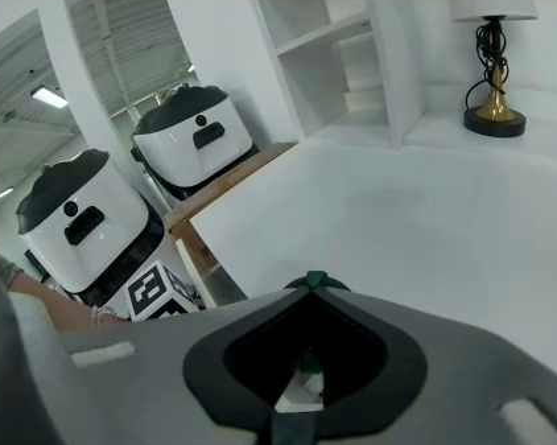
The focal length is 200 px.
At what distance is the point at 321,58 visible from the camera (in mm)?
444

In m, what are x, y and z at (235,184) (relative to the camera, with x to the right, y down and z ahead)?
(-0.159, -0.137, 0.723)

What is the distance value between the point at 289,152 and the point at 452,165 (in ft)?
1.267

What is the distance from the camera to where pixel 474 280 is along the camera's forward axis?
0.128 metres

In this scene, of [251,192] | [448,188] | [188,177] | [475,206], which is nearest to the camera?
[475,206]

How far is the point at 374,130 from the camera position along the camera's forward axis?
15.82 inches

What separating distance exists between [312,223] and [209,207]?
26.2 cm

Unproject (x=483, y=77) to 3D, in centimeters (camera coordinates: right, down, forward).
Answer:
(45.3, -31.7, 22.5)

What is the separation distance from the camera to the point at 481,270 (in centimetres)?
13.0

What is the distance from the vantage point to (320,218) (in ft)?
0.922

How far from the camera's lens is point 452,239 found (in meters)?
0.166

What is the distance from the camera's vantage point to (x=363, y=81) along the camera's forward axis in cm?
47.9

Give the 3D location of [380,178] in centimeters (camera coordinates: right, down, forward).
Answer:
(16.5, -6.8, 28.8)

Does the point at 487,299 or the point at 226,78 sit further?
the point at 226,78

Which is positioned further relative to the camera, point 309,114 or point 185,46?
point 185,46

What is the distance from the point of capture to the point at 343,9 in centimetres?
35.1

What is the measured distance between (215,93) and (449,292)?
1.133m

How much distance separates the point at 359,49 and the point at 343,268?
606 mm

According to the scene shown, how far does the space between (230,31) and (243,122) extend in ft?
1.861

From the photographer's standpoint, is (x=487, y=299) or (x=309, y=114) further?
(x=309, y=114)

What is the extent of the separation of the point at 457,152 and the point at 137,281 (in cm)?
53.6

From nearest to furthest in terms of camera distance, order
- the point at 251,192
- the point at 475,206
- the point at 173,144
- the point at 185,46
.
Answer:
the point at 475,206
the point at 251,192
the point at 173,144
the point at 185,46

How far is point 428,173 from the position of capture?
247 millimetres
